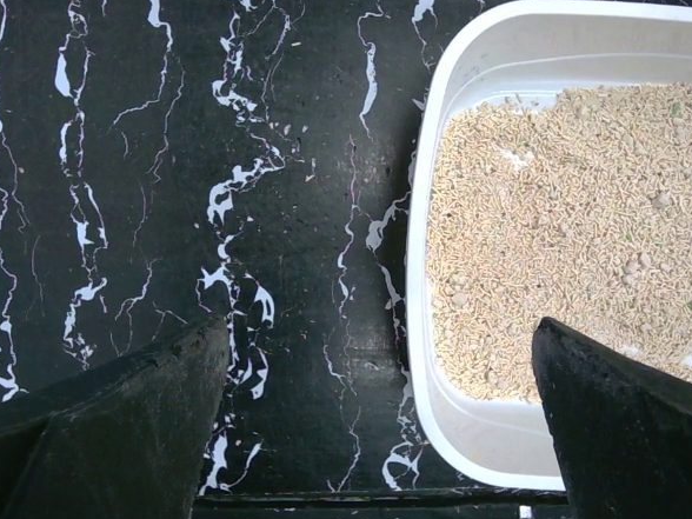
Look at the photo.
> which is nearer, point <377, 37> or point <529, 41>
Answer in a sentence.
Point <529, 41> is closest.
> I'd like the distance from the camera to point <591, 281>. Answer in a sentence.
The camera is 34.7 cm from point <591, 281>.
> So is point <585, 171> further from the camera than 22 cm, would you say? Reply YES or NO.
YES.
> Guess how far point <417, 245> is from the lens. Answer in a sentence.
It's roughly 27.2 cm from the lens.
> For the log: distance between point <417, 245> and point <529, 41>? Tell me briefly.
About 14.4 cm, straight-line.
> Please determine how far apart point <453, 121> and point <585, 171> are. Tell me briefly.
~9.9 cm
